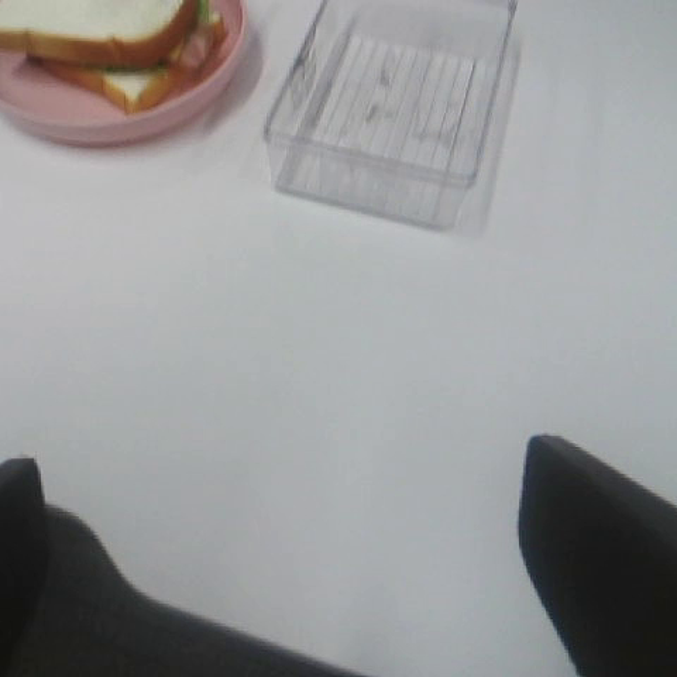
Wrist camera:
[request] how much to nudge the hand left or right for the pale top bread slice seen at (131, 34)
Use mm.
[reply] My estimate is 83 mm to the left.
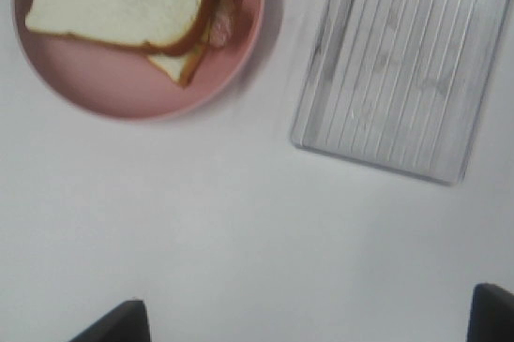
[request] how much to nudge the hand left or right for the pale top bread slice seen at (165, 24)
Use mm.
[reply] My estimate is 93 mm to the left.
